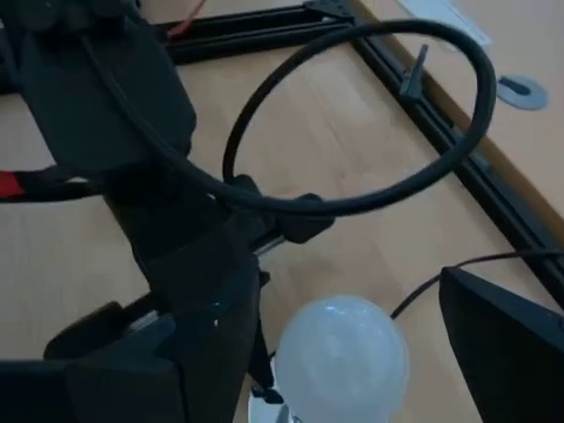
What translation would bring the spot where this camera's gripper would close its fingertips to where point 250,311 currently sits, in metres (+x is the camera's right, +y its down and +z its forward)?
(-0.027, 0.006, -0.011)

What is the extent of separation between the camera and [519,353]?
6.7 cm

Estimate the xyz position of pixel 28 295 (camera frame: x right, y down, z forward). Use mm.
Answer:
(-202, 67, 321)

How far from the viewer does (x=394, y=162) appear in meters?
0.40

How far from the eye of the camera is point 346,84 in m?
0.48

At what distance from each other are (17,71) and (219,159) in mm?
250

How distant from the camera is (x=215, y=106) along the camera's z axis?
45.4 cm

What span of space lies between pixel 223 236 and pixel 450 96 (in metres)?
0.39

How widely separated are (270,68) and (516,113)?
0.31 m

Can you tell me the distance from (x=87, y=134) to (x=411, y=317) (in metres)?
0.27

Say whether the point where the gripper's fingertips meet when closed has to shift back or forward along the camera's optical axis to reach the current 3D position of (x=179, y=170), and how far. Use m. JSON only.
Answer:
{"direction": "forward", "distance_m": 0.042}

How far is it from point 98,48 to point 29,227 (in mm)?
260

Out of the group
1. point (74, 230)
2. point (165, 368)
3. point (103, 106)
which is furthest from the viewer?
point (74, 230)

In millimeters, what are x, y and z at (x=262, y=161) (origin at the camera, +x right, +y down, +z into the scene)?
(-19, -52, 405)

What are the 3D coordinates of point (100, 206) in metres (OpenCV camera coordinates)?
(-0.169, -0.005, 0.371)

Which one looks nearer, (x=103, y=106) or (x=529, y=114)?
(x=103, y=106)

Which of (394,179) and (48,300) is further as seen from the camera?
(394,179)

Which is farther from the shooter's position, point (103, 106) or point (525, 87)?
point (525, 87)

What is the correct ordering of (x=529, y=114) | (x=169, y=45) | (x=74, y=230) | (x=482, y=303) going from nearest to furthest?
(x=482, y=303)
(x=74, y=230)
(x=529, y=114)
(x=169, y=45)

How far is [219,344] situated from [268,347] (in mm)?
234

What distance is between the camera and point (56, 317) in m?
0.31

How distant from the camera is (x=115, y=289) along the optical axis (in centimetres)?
32.3

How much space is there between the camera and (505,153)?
16.08 inches

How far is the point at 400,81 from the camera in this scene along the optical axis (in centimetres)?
46.0

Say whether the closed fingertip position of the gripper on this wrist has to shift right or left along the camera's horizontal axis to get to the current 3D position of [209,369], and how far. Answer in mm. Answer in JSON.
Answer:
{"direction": "left", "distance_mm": 33}

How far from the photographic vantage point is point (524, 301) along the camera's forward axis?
0.08m

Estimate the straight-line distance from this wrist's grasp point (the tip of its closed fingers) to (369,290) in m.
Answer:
0.23
